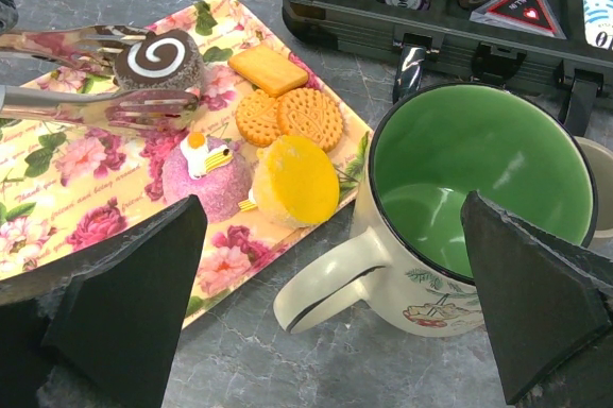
Operator: To tow the green-lined mug farther from the yellow treat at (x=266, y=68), which way should the robot drag it, right or left?
Robot: Right
Operator: With image rows numbered from the top starting at zero, is the row number of the green-lined mug smaller than that of the yellow treat?
Robot: No
Operator: If the goal is to get the floral tray at (x=10, y=200) farther from the photo's vertical midline, should I tap its left or right side?
Robot: Right
Operator: Which half of the frame is the worse place to drop a tool that must not touch the part of the floral tray at (x=10, y=200), left or right?
Robot: Left
Operator: If the image were flipped left-to-right, on which side of the green-lined mug would the pink cake be, right or left?
Robot: Right
